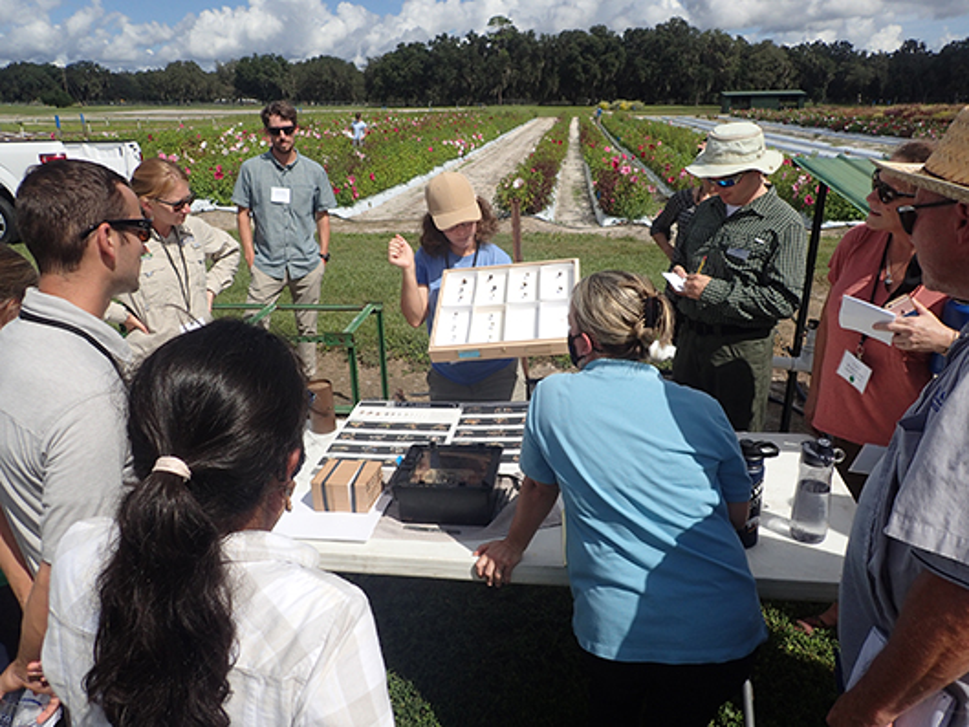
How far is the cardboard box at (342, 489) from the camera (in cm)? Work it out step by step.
Edge pixels: (311, 486), (382, 486)
Actual span ≈ 25.1 cm
Span in the image = 382 − 311 = 71 px
Focal length ≈ 640 px
Depth = focal length × actual span / span in the image = 640 × 25.1 / 71 = 226.3 cm
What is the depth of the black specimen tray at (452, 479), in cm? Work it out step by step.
Edge pixels: (389, 484), (495, 484)
Actual span ≈ 35.2 cm
Span in the image = 495 − 389 = 106 px
Depth = focal length × actual span / span in the image = 640 × 35.2 / 106 = 212.5 cm
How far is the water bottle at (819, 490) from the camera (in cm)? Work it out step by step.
Edge pixels: (824, 438), (807, 543)
Actual span ≈ 33.7 cm
Span in the image = √((824 − 807)² + (543 − 438)²) = 106 px
Depth = focal length × actual span / span in the image = 640 × 33.7 / 106 = 203.5 cm
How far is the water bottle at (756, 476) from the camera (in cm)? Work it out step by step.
Edge pixels: (750, 438), (748, 549)
Actual span ≈ 33.5 cm
Span in the image = √((750 − 748)² + (549 − 438)²) = 111 px
Depth = focal length × actual span / span in the image = 640 × 33.5 / 111 = 193.2 cm
